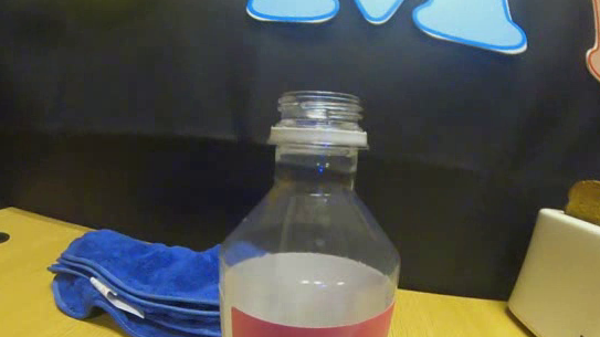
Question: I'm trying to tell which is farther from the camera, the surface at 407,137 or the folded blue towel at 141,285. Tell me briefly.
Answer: My answer is the surface at 407,137.

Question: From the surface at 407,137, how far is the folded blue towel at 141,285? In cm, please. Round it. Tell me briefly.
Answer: ~34 cm

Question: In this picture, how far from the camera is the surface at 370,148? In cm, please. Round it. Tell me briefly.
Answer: Maybe 41 cm.

